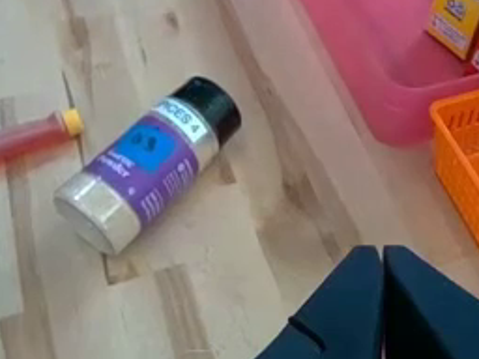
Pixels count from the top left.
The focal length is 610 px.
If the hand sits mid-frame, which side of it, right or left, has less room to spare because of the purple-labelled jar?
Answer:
Left
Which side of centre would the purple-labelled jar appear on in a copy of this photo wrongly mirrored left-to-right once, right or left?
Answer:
Right
